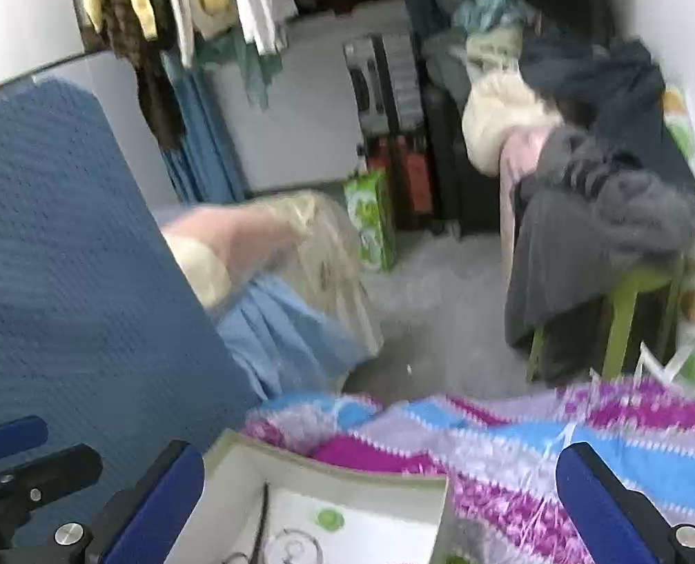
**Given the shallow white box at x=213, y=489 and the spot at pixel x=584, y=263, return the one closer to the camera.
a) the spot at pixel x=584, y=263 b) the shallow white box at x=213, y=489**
b)

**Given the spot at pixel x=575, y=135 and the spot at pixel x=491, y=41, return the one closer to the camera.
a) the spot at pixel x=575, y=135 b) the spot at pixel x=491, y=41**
a)

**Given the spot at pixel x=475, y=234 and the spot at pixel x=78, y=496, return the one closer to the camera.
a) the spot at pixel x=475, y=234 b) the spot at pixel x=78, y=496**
b)

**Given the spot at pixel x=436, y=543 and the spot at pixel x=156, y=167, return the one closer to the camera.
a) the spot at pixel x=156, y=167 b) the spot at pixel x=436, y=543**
b)

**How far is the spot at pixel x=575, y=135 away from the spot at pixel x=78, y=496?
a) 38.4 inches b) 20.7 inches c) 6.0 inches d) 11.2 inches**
a)

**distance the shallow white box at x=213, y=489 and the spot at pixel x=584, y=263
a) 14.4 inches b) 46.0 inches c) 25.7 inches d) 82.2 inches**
c)

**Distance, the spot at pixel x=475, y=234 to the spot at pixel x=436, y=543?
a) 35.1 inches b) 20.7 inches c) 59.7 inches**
c)

